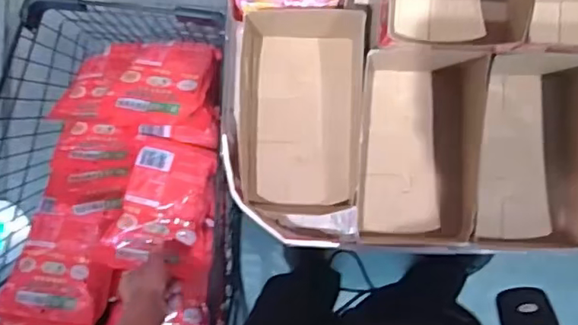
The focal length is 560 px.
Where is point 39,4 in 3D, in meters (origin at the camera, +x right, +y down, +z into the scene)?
(-0.375, -0.237, 0.828)

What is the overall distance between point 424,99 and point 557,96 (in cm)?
19.3

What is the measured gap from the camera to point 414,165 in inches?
31.53

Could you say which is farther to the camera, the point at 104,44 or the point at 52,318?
the point at 104,44

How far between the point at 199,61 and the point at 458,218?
1.603 ft

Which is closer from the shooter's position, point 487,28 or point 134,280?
point 487,28

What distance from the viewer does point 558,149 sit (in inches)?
31.84

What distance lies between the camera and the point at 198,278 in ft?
2.823

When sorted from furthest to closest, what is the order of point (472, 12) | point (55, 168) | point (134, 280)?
point (55, 168), point (134, 280), point (472, 12)

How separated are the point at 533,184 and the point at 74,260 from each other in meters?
0.741

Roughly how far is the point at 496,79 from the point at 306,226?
347 mm

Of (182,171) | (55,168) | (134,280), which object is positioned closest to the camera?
(134,280)

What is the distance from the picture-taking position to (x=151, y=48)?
94.9 cm

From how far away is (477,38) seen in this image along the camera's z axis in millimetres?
655

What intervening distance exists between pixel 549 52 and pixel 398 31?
0.243 metres

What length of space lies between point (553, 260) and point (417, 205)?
90.5 cm

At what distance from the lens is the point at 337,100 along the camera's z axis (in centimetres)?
80.0

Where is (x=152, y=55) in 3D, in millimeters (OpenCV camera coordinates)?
(-230, -180, 932)

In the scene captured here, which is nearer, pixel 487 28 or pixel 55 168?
pixel 487 28

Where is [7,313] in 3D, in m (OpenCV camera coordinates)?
(-0.468, 0.251, 0.928)

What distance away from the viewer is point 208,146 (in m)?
0.891

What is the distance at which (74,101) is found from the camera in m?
0.962

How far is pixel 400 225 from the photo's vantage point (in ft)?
2.618
